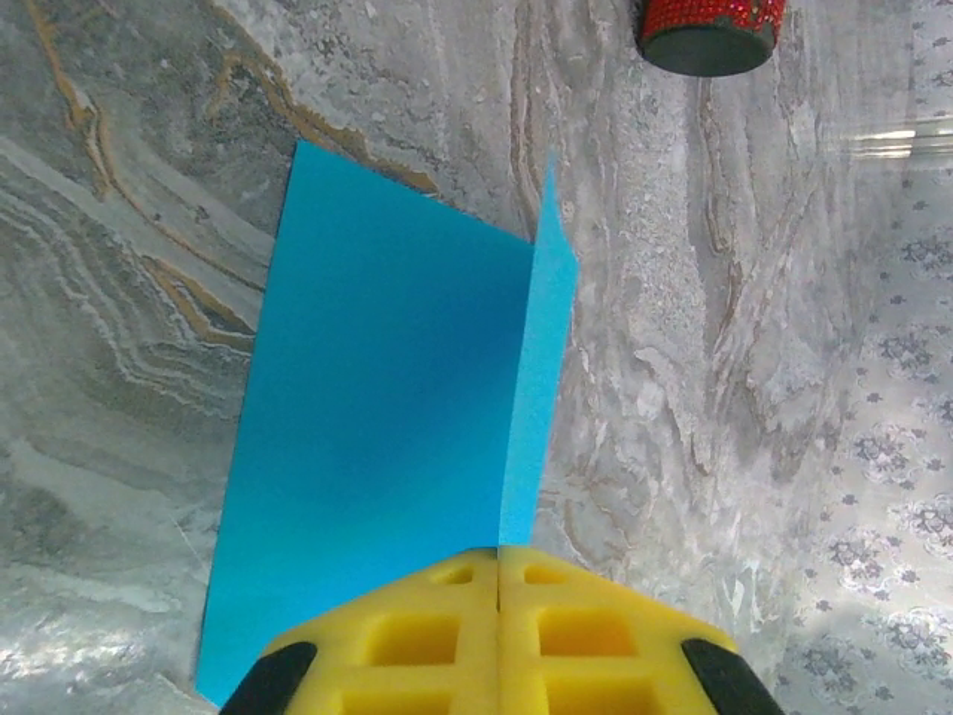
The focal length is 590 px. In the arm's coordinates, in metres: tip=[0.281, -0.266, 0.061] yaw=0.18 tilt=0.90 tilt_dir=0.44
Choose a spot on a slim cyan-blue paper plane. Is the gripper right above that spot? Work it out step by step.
Slim cyan-blue paper plane: pixel (414, 326)
Going straight down, the gripper lands at: (353, 509)
Gap right in the image ≈ 0.017 m
Gap up in the image ≈ 0.033 m
Image right, in the arm's axes = (cos(yaw), sin(yaw)) = (cos(0.18), sin(0.18)) = (0.984, 0.179)
Image up, in the arm's axes = (-sin(yaw), cos(yaw)) = (-0.179, 0.984)
Move = gap right × image right + gap up × image up = 0.017 × (0.984, 0.179) + 0.033 × (-0.179, 0.984) = (0.011, 0.036) m
Target = tip + move = (0.281, -0.266) + (0.011, 0.036) = (0.292, -0.230) m
Distance to move = √(0.011² + 0.036²) = 0.038 m
Lined up (within 0.02 m)? 0.038 ≥ 0.02, so no
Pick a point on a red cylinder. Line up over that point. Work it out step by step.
Red cylinder: pixel (700, 37)
Going straight down, the gripper lands at: (353, 509)
Gap right in the image ≈ 0.115 m
Gap up in the image ≈ 0.104 m
Image right, in the arm's axes = (cos(yaw), sin(yaw)) = (cos(0.18), sin(0.18)) = (0.984, 0.179)
Image up, in the arm's axes = (-sin(yaw), cos(yaw)) = (-0.179, 0.984)
Move = gap right × image right + gap up × image up = 0.115 × (0.984, 0.179) + 0.104 × (-0.179, 0.984) = (0.095, 0.123) m
Target = tip + move = (0.281, -0.266) + (0.095, 0.123) = (0.376, -0.143) m
Distance to move = √(0.095² + 0.123²) = 0.155 m
Already lined up (within 0.02 m)? 0.155 ≥ 0.02, so no
